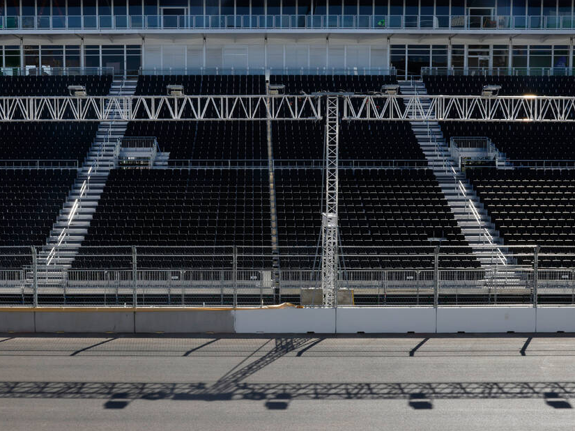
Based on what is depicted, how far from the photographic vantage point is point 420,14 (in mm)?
42430

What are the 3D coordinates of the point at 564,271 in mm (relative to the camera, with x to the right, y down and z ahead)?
(7267, 1467, 19826)

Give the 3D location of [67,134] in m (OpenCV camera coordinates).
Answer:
(-11.31, -4.19, 38.03)

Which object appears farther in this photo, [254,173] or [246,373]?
[254,173]

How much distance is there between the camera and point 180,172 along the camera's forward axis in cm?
3439

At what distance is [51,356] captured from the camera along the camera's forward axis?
16.5 metres

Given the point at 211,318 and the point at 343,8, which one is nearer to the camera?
the point at 211,318

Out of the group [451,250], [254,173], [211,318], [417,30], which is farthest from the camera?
[417,30]

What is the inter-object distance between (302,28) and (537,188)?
1631 cm

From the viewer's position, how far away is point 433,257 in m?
20.7

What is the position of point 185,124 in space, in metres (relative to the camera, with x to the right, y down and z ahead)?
(-5.40, -4.81, 39.25)

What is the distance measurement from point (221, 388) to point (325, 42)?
32383mm

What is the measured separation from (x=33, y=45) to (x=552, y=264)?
3216cm

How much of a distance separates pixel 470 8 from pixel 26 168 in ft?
84.5

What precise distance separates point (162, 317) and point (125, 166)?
17352 millimetres

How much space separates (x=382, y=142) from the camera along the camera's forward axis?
37.4 metres

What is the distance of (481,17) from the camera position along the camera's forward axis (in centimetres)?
4206

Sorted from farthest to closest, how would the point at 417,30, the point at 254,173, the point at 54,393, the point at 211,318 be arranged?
the point at 417,30, the point at 254,173, the point at 211,318, the point at 54,393

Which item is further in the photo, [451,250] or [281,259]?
[451,250]

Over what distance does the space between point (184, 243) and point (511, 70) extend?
2549cm

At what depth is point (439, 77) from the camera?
42.7 metres

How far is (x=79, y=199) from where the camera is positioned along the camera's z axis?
3240 cm

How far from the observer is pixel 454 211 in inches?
1261
